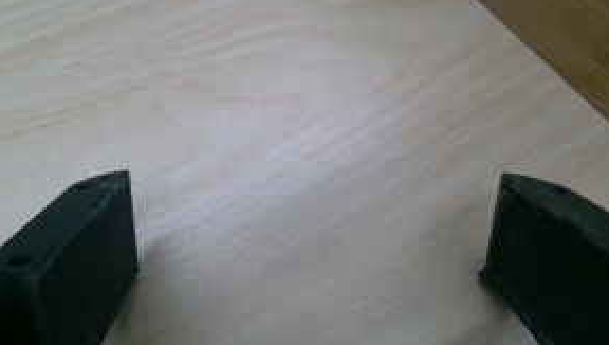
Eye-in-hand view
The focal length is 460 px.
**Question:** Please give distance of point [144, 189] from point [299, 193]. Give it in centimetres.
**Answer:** Around 3.7 centimetres, point to point.

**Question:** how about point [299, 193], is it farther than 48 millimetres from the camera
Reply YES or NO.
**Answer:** YES

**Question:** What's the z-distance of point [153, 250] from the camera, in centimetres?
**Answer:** Estimated at 10.1 centimetres.

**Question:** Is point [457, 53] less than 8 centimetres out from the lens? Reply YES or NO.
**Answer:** NO

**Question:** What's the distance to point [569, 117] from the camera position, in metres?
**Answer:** 0.125 metres from the camera.

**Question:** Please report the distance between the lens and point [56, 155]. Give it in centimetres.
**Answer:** Point [56, 155] sits about 11.2 centimetres away.

